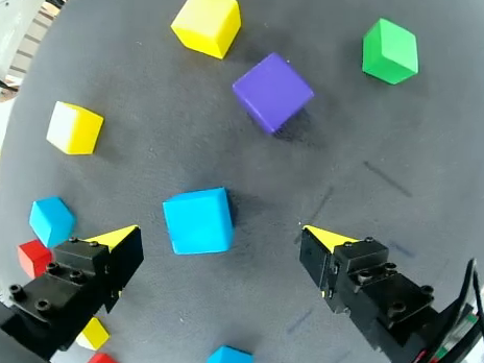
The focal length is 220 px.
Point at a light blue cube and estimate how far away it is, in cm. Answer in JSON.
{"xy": [198, 219], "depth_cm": 10.7}
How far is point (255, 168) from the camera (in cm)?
13.2
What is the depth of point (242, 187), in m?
0.13
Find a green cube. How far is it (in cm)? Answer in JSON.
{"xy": [390, 50], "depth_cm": 9.4}
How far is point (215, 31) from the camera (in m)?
0.11
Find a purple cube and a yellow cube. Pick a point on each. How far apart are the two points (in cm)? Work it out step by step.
Purple cube: at (271, 92), depth ≈ 10.2 cm
Yellow cube: at (206, 23), depth ≈ 10.7 cm
Gap in the image plane ≈ 5.4 cm
Depth gap = 10.7 - 10.2 = 0.5 cm
Total distance = sqrt(gap in the image plane^2 + depth gap^2) = sqrt(5.4^2 + 0.5^2) = 5.4 cm
